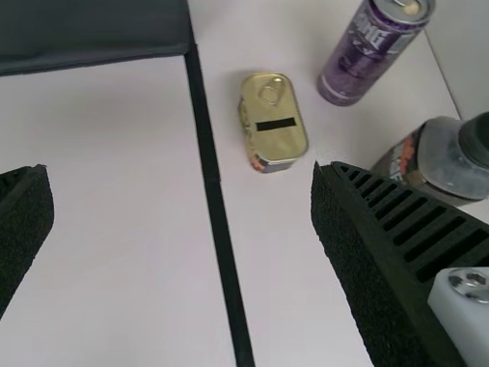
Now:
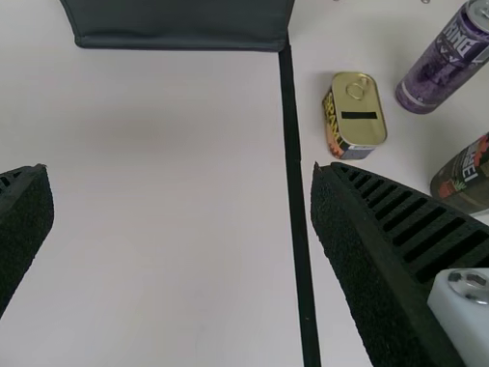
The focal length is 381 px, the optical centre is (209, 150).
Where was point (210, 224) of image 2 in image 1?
[125, 273]
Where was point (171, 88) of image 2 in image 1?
[63, 116]
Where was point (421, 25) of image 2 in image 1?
[338, 2]
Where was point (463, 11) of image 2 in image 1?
out of view
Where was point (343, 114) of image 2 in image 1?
[258, 125]
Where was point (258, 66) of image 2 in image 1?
[163, 73]
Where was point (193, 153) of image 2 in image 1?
[97, 191]
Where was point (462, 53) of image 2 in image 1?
[376, 45]
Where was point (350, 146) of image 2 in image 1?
[269, 163]
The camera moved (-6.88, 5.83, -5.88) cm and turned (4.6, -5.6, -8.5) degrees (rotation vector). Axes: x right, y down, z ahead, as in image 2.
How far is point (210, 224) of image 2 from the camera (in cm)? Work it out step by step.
Match in image 1: (125, 273)
Lens distortion: small
With the camera's turn undone = (125, 273) rotated by (-4.6, 5.6, 8.5) degrees = (142, 294)
Disparity in y = 294 − 224 = 70 px
Pixels from centre = 294 − 150 = 144 px
Depth = (focal length × move down − pixels from centre × move ahead) / disparity = (381 × 5.83 − 144 × (-5.88)) / 70 = (2221.23 − (-846.72)) / 70 = 3067.95 / 70 = 43.8 cm
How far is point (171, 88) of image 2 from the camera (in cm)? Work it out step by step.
Match in image 1: (63, 116)
Lens distortion: small
With the camera's turn undone = (63, 116) rotated by (-4.6, 5.6, 8.5) degrees = (109, 129)
Disparity in x = 109 − 171 = -62 px
Pixels from centre = 109 − 209 = -100 px
Depth = (focal length × move right − pixels from centre × move ahead) / disparity = (381 × (-6.88) − (-100) × (-5.88)) / (-62) = (-2621.28 − 588) / (-62) = -3209.28 / (-62) = 51.8 cm
